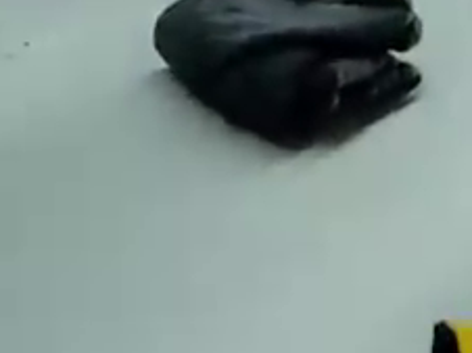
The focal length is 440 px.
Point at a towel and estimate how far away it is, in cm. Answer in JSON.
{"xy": [291, 59], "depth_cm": 29.7}
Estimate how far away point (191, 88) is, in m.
0.368
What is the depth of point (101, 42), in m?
0.500
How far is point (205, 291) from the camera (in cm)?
19.8
